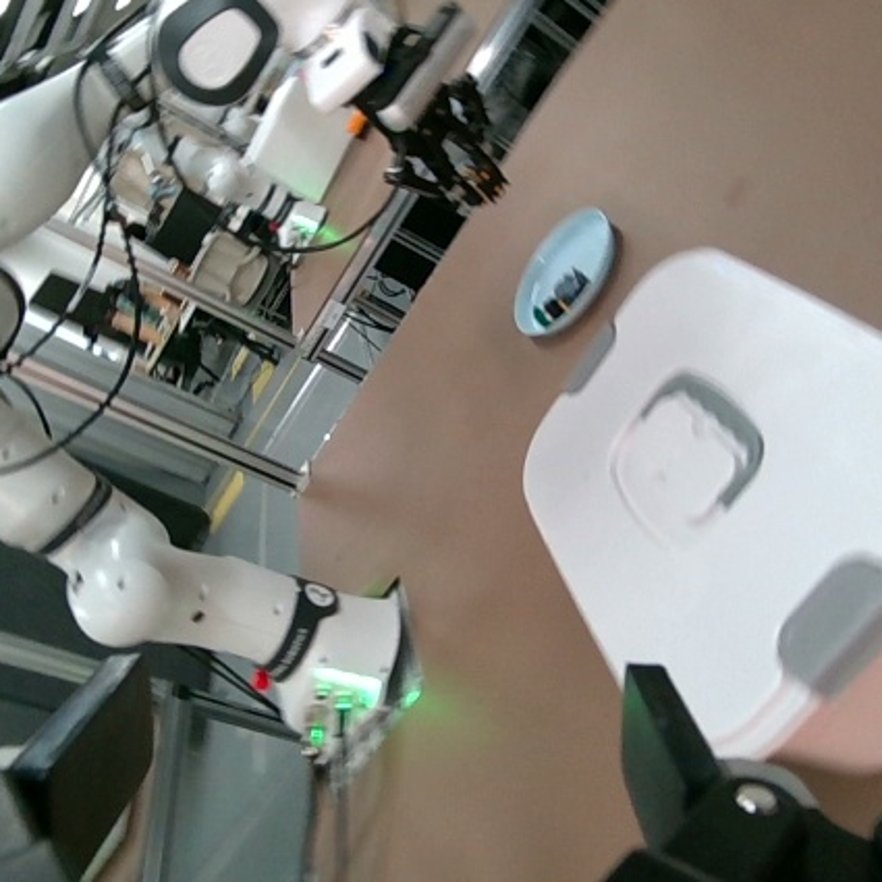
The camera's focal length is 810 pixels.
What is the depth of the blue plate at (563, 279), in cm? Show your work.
Physical size ≈ 17.7 cm
Edge pixels: (527, 333), (604, 217)
Apparent size = √((604 − 527)² + (333 − 217)²) = 139 px
Depth = focal length × physical size ÷ apparent size = 810 × 17.7 ÷ 139 = 103.1 cm
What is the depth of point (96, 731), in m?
0.126
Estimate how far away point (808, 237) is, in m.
0.717
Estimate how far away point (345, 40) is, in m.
0.631
